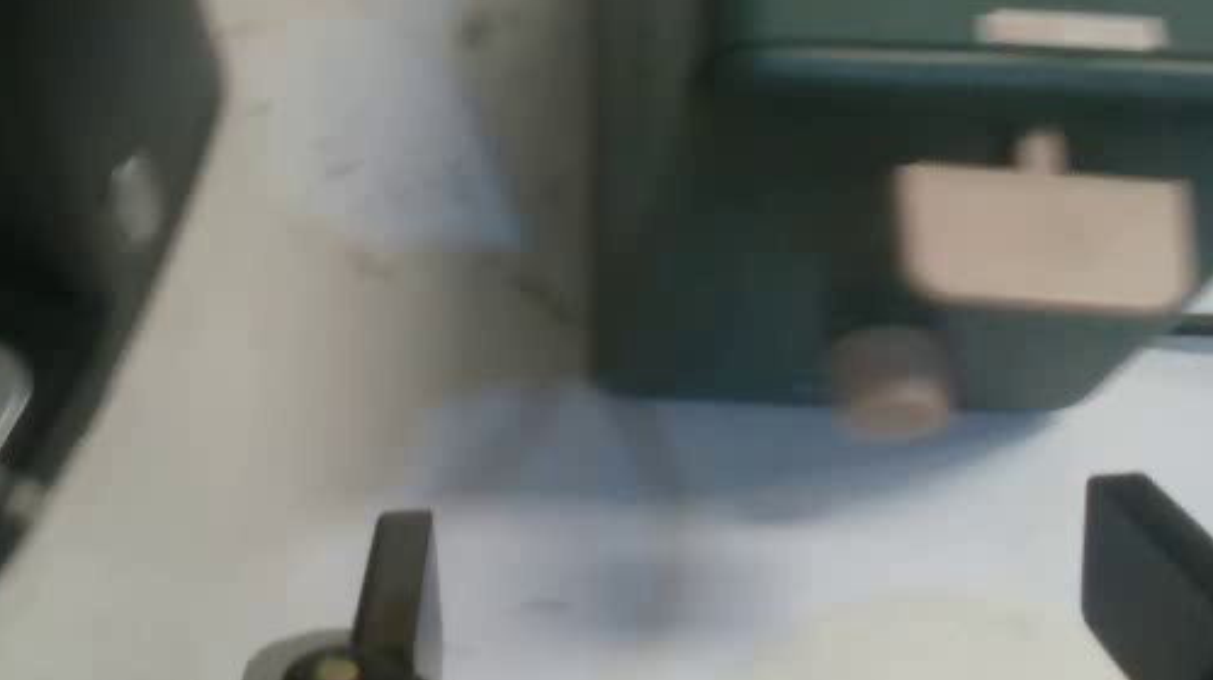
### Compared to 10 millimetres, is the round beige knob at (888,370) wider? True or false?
true

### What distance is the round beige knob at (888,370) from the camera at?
approximately 34 centimetres

